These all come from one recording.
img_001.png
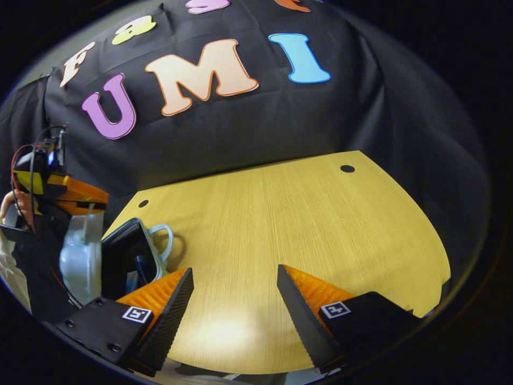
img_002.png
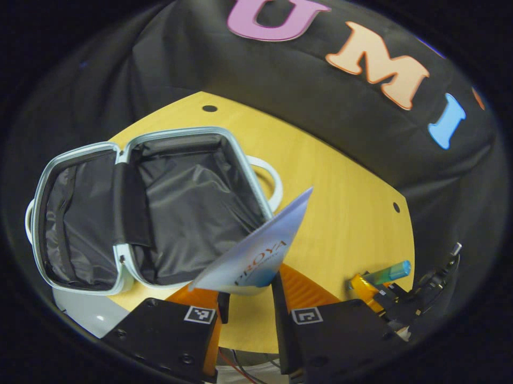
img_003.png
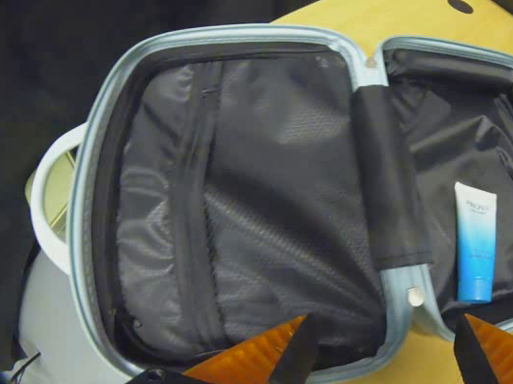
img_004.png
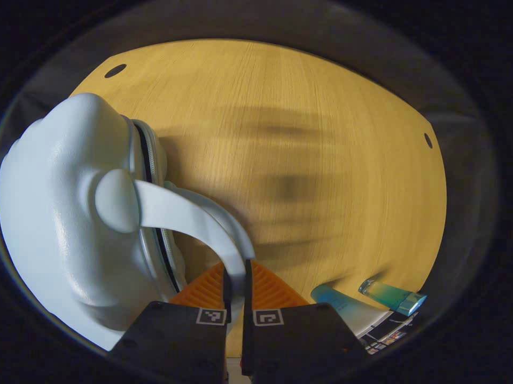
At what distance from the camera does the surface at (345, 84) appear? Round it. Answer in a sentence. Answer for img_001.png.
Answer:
The camera is 51 centimetres from the surface at (345, 84).
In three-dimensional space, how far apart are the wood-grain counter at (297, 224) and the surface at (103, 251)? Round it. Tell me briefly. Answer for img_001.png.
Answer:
Looks like 60 centimetres.
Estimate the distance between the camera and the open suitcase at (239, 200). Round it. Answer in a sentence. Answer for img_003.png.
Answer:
It's about 22 centimetres away.
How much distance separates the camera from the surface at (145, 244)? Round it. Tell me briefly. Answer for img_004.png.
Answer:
Roughly 9 centimetres.
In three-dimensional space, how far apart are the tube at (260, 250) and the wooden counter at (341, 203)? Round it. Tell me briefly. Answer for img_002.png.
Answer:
Just about 41 centimetres.
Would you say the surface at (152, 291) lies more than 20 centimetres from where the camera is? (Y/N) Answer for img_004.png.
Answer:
N
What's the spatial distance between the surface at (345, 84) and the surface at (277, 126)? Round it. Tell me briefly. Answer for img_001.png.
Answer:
Estimated: 39 centimetres.
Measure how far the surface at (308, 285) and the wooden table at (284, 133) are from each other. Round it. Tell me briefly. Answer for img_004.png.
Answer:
Approximately 22 centimetres.
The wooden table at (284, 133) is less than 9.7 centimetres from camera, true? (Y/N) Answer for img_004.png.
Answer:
N
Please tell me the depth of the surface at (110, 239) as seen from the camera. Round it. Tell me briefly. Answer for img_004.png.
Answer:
Looks like 7 centimetres.
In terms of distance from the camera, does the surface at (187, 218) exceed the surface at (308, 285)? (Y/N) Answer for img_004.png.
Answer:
N
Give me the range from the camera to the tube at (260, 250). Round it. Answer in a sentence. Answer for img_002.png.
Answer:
Its depth is about 9 centimetres.
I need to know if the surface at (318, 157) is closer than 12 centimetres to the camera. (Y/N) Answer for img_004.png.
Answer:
N
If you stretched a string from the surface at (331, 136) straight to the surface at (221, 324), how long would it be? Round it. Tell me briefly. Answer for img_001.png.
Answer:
About 77 centimetres.
